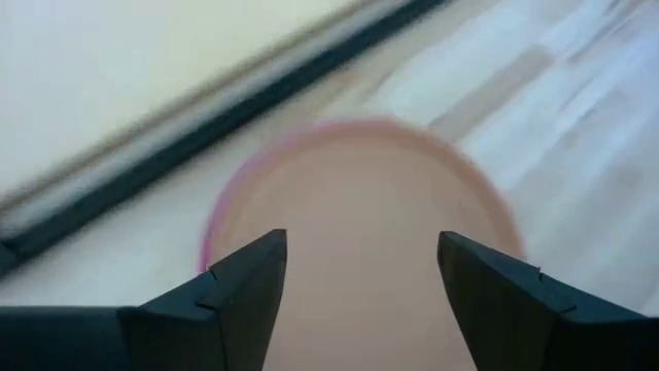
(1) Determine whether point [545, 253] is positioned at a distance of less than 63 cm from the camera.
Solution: yes
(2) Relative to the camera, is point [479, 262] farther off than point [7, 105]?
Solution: no
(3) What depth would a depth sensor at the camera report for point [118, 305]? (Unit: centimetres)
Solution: Around 23.5 cm.
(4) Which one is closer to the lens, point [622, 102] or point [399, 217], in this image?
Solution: Point [399, 217] is in front.
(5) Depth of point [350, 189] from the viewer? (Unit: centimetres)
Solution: 27.8 cm, roughly.
